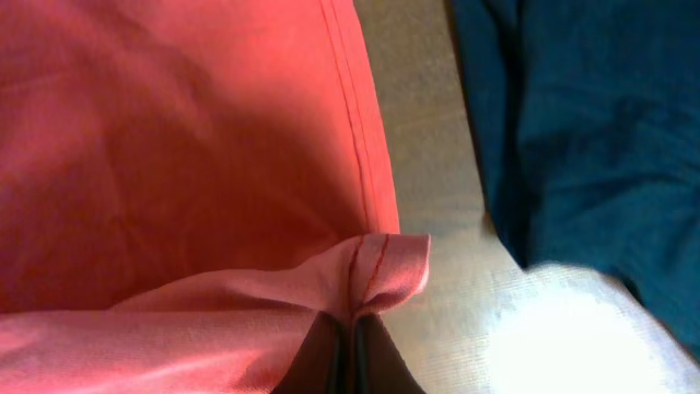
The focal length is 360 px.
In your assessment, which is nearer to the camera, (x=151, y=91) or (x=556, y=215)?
(x=556, y=215)

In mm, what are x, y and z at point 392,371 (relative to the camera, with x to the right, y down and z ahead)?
(8, 30, 61)

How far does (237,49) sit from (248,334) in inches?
6.23

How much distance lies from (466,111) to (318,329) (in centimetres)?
16.7

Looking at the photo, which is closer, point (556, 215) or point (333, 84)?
point (556, 215)

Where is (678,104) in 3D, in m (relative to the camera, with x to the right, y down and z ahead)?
(0.167, -0.046, 0.177)

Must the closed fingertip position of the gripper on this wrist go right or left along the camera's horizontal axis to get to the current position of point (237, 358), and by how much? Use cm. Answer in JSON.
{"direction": "left", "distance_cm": 5.8}

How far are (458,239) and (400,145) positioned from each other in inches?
2.58

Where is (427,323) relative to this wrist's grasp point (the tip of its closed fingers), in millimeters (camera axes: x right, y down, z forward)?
(49, 43, 121)

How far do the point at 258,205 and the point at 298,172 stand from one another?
0.03 m

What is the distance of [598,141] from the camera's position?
0.18 m

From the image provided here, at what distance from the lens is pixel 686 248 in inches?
7.08

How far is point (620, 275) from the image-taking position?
0.19 m

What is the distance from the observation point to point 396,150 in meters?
0.21

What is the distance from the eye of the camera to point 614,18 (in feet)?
0.58

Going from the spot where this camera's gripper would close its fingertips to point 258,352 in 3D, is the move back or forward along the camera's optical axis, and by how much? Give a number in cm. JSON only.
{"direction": "forward", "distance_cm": 9.1}

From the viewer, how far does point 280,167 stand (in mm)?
208

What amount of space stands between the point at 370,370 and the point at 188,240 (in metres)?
0.18

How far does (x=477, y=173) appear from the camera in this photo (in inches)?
8.14

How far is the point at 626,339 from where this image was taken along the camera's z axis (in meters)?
0.21

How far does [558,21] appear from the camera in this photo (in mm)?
178

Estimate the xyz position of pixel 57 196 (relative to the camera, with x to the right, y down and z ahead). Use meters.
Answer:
(-0.183, 0.000, 0.222)

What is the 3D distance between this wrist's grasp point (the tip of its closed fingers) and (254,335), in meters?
0.11

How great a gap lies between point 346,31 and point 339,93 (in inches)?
1.37
